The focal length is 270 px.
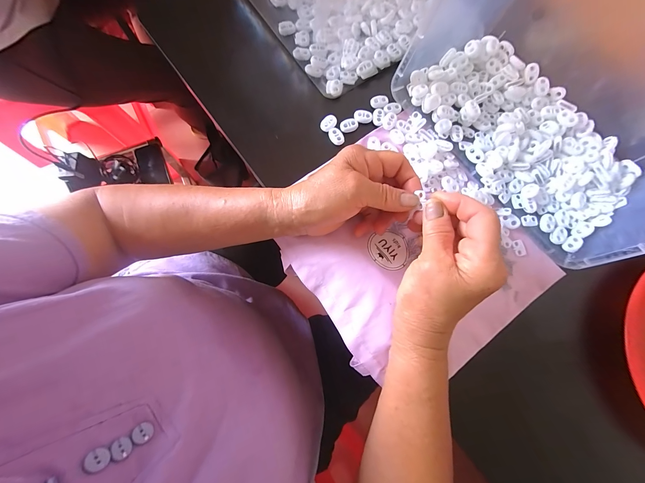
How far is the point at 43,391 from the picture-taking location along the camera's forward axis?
158 millimetres

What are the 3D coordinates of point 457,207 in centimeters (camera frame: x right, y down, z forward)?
(11.2, -2.8, 22.4)

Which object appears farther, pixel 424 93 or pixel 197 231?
pixel 424 93

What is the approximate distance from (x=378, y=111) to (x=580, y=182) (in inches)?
9.51

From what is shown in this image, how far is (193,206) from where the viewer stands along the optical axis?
0.272m

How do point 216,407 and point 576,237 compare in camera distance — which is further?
point 576,237

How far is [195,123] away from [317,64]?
0.717 m

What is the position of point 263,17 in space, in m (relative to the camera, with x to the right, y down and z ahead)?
(-0.076, -0.289, 0.349)

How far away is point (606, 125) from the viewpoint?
315 millimetres

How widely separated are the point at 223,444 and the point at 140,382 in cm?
7.5

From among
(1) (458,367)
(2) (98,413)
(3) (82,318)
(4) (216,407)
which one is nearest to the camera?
(2) (98,413)

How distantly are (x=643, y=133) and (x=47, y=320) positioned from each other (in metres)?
0.572

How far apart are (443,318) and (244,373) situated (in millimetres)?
191

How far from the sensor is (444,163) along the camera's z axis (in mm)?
320

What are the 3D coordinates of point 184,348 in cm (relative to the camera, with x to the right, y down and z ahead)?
(-11.7, 9.1, 23.0)

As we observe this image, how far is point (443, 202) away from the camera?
228mm

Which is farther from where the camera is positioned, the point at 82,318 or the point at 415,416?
the point at 415,416

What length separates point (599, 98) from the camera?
1.007 feet

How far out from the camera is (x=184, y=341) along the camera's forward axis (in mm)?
233

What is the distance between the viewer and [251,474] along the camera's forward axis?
0.196 m

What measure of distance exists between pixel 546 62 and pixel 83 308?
525 millimetres

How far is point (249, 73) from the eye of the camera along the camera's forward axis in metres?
0.357

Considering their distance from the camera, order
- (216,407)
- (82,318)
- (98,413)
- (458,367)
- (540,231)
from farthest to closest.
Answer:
(540,231) → (458,367) → (216,407) → (82,318) → (98,413)
